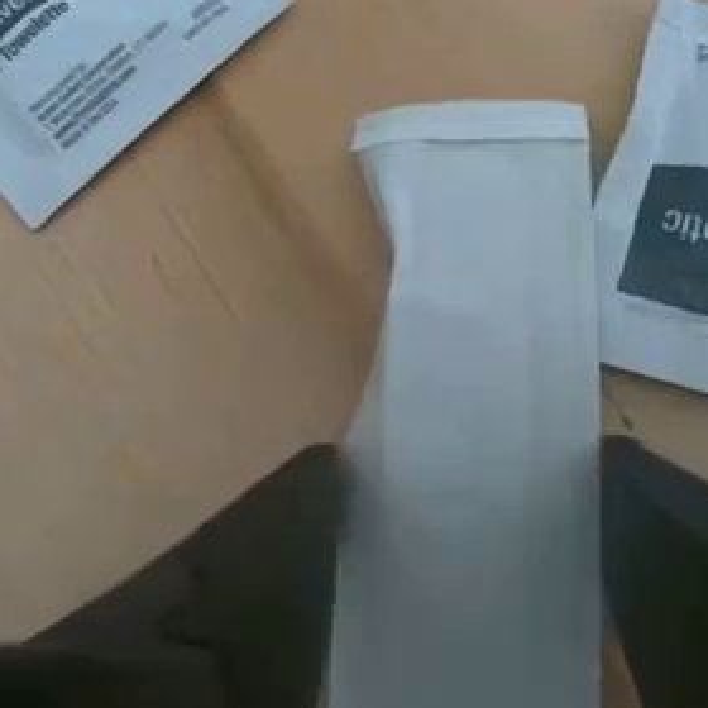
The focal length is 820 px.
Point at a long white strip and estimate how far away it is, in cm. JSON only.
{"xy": [466, 600], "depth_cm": 10.4}
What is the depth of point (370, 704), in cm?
10.4
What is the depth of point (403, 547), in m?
0.104
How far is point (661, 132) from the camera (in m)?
0.116
